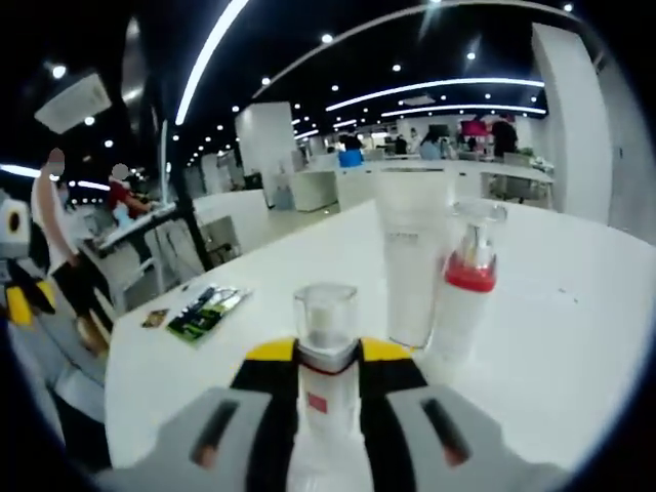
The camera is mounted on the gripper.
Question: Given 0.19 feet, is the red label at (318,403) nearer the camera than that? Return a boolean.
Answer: False

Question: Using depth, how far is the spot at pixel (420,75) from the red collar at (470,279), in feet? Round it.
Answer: 17 feet.

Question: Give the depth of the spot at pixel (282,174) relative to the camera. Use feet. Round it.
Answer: 13 feet.

